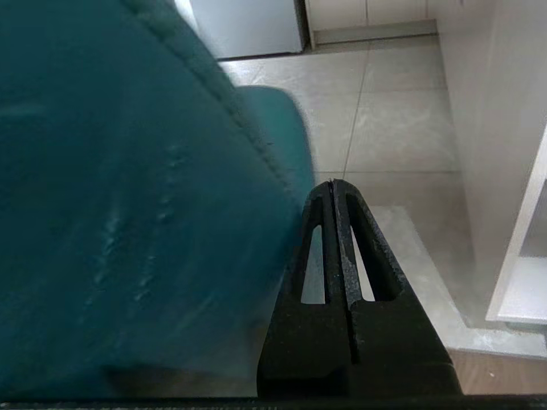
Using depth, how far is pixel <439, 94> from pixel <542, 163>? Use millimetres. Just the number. 1188
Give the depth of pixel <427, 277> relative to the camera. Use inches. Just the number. 33.5
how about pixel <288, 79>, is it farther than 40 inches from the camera Yes
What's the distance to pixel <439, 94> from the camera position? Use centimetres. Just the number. 146.9
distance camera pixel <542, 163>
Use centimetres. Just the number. 41.3
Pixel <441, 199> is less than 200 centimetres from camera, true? Yes
